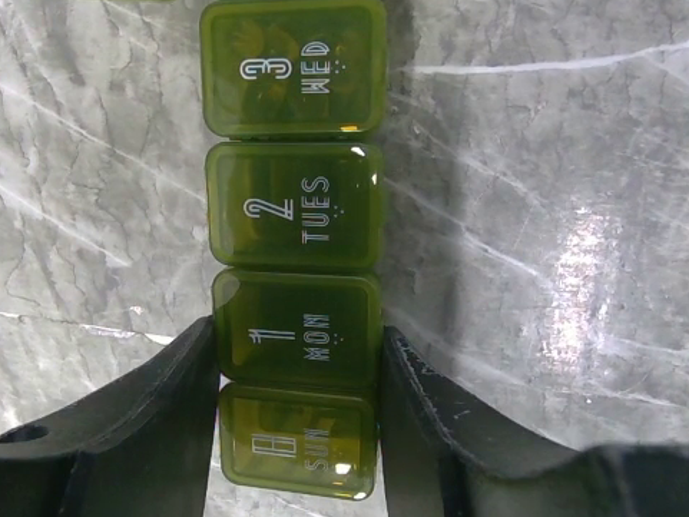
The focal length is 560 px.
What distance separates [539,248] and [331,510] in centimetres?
9.9

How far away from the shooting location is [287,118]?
120 millimetres

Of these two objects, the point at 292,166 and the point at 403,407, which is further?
the point at 292,166

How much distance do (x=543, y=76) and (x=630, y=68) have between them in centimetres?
1.9

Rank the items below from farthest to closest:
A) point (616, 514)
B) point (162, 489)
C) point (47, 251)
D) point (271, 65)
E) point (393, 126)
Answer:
point (47, 251) > point (393, 126) > point (271, 65) > point (162, 489) > point (616, 514)

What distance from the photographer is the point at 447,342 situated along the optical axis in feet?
0.496

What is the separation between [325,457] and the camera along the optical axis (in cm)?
13.4

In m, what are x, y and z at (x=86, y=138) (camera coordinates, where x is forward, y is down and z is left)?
(0.156, -0.034, 0.073)

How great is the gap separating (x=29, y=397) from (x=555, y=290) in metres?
0.165

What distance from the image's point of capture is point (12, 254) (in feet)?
0.552

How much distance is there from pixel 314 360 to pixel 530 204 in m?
0.065

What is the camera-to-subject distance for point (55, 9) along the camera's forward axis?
0.150 meters

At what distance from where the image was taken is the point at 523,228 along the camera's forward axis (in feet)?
0.465

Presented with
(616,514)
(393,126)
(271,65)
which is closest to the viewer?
(616,514)

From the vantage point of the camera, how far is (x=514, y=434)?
79 mm

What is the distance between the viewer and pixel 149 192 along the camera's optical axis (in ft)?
0.513

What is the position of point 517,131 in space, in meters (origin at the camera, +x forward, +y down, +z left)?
(0.137, -0.031, -0.042)

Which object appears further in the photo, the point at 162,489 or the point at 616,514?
the point at 162,489

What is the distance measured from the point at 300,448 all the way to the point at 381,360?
0.030m

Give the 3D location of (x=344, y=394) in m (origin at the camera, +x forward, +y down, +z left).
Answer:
(0.131, 0.032, 0.000)

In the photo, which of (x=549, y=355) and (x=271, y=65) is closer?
(x=271, y=65)

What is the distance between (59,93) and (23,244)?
0.047m

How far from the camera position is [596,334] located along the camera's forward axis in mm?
144
